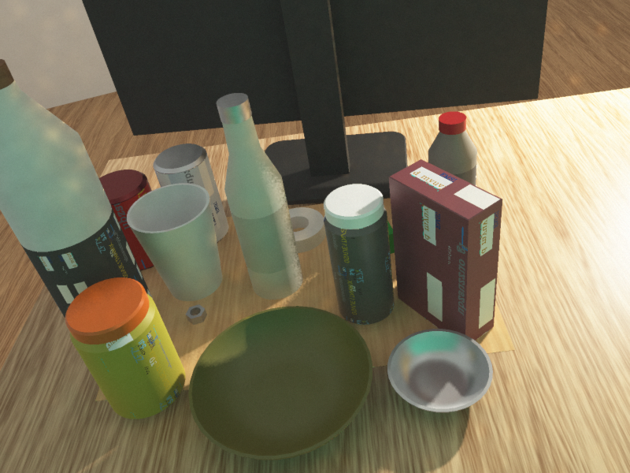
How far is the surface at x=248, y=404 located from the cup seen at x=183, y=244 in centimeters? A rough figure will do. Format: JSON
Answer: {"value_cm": 18}
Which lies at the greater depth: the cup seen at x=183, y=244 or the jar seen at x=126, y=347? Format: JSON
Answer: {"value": "cup"}
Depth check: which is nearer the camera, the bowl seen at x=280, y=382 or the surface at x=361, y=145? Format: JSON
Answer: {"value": "bowl seen at x=280, y=382"}
